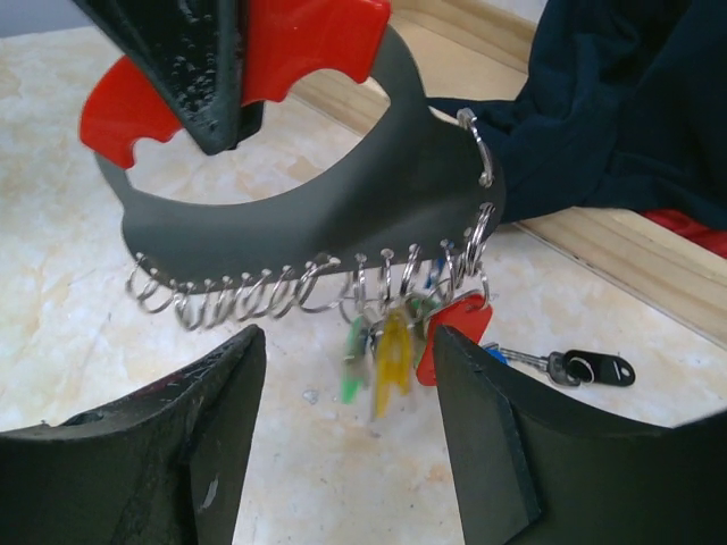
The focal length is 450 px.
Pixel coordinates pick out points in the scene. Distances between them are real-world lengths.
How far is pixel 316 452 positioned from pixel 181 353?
10.4 centimetres

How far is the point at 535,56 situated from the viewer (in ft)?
1.169

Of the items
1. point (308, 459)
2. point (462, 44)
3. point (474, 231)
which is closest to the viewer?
point (474, 231)

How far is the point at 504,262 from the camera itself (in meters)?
0.339

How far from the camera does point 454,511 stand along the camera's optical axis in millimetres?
233

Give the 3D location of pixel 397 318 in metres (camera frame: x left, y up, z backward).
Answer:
(-0.012, -0.015, -0.159)

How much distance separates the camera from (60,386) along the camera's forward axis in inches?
10.07

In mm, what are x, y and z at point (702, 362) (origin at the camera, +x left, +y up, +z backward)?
(-231, -59, -300)

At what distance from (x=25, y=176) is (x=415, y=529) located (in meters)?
0.388

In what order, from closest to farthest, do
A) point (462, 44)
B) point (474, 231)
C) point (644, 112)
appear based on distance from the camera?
point (474, 231) < point (644, 112) < point (462, 44)

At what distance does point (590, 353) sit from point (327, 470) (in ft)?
0.604

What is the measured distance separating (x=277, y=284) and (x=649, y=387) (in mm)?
257

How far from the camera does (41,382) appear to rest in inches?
10.11

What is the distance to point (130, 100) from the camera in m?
0.139

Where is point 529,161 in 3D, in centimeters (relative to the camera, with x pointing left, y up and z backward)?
(-11.3, 7.7, -30.0)

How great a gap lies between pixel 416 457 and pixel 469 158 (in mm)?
186

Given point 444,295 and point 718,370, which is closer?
point 444,295

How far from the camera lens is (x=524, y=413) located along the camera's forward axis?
7.4 centimetres

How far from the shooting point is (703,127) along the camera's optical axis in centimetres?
27.0

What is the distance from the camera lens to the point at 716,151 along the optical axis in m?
0.272

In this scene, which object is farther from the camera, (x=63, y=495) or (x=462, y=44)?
(x=462, y=44)

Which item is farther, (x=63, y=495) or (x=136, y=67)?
(x=136, y=67)

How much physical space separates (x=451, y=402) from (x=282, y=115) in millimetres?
377
